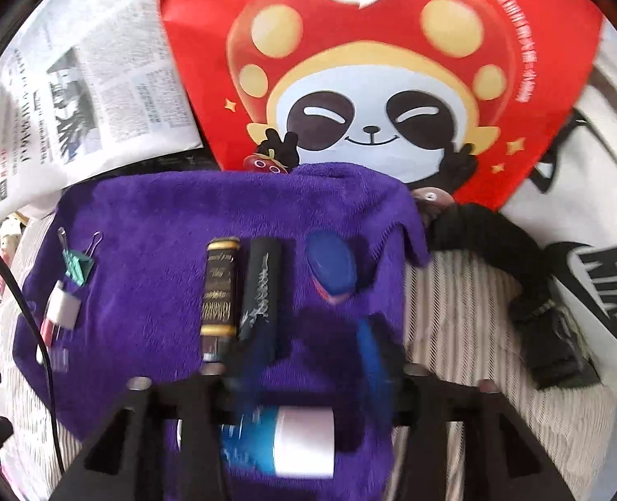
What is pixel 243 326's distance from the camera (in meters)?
0.132

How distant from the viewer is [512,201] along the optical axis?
14.0 cm

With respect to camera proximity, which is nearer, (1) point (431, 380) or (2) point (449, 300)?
(1) point (431, 380)

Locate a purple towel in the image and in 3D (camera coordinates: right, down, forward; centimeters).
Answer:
(154, 306), at (-10.8, 3.9, 15.0)

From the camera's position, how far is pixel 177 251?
0.168m

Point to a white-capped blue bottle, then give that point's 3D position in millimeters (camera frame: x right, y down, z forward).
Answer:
(285, 439), at (-10, 80, 84)

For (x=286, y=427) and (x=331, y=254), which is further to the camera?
(x=331, y=254)

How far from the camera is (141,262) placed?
16.6 cm

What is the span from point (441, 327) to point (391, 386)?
8.9cm

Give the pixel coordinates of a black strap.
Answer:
(535,290)

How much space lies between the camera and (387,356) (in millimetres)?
83

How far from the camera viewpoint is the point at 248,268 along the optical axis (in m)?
0.150

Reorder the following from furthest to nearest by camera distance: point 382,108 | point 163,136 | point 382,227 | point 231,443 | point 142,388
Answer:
1. point 163,136
2. point 382,227
3. point 382,108
4. point 231,443
5. point 142,388

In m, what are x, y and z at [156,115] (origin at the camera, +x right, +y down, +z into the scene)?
(-0.109, -0.097, 0.137)

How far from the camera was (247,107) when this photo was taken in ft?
0.414

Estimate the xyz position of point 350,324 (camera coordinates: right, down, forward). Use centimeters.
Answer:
(2.4, 4.2, 13.8)

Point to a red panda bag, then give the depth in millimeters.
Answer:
(371,81), 98 millimeters

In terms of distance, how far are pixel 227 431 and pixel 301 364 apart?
0.186ft

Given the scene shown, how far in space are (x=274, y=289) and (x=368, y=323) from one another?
2.28 inches

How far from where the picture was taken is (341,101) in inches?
4.38

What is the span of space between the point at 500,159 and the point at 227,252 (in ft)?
0.595

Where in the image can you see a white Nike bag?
(596, 245)
